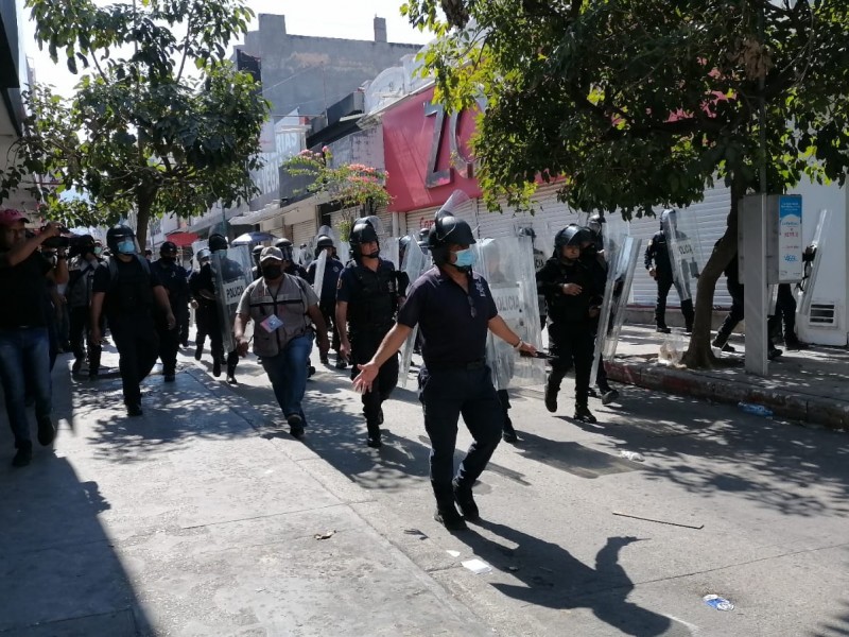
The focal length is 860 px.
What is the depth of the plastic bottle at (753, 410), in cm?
802.3
